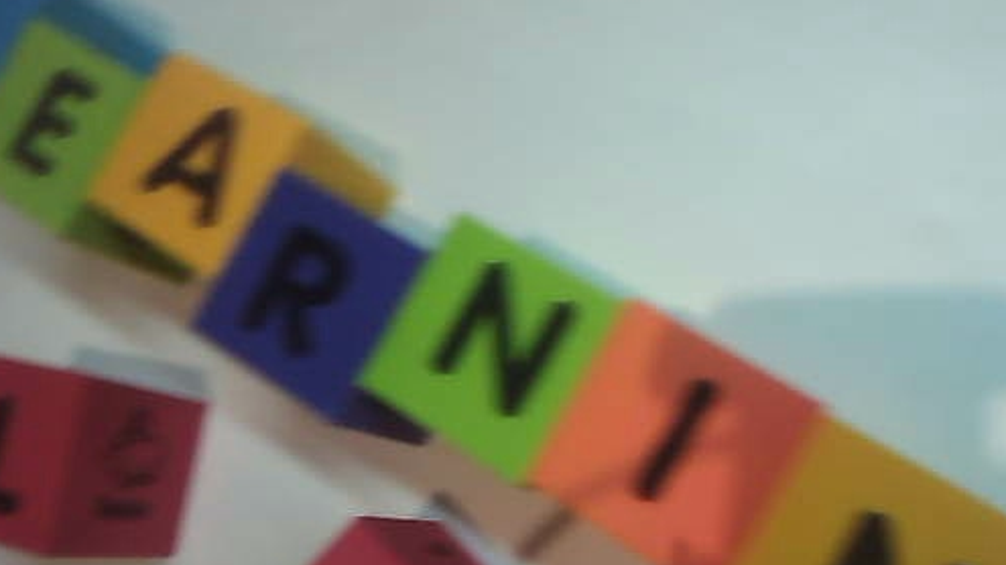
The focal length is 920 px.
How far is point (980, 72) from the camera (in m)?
0.25
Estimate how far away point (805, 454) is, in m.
0.20
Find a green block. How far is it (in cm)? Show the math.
Position in the image: (484, 352)
Edges: (439, 431), (540, 255)
Size in pixels = sqrt((540 - 439)^2 + (431 - 255)^2) = 203 px
Physical size: about 4.9 cm
Depth = focal length * physical size / size in pixels = 920 * 4.9 / 203 = 22.2 cm
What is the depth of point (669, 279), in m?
0.27
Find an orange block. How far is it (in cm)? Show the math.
Position in the image: (669, 452)
Edges: (578, 392), (767, 503)
Size in pixels = sqrt((767 - 578)^2 + (503 - 392)^2) = 219 px
Physical size: about 5.0 cm
Depth = focal length * physical size / size in pixels = 920 * 5.0 / 219 = 21.0 cm
